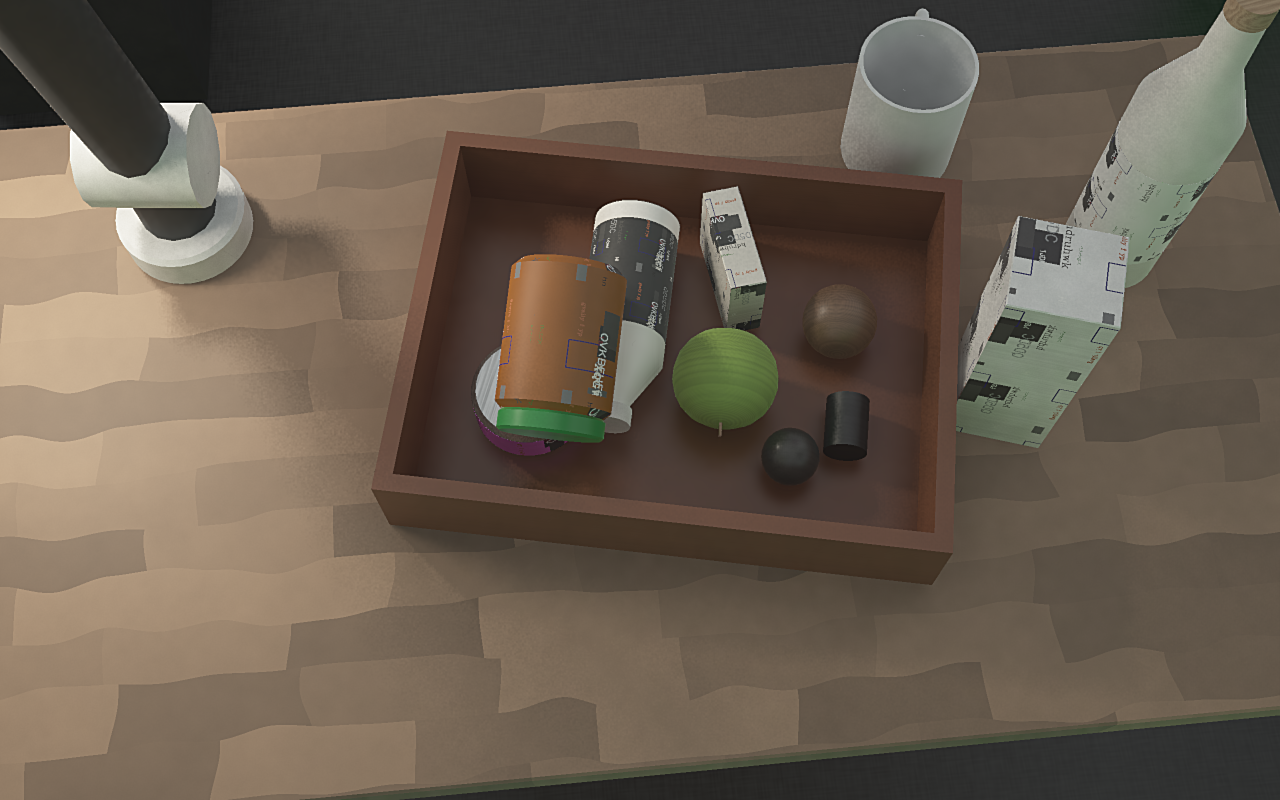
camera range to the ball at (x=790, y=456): 0.99 m.
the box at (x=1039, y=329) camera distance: 0.88 m.
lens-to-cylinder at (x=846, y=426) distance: 1.00 m.
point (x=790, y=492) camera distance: 1.02 m.
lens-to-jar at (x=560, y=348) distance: 0.92 m.
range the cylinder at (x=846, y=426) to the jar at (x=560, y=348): 0.23 m.
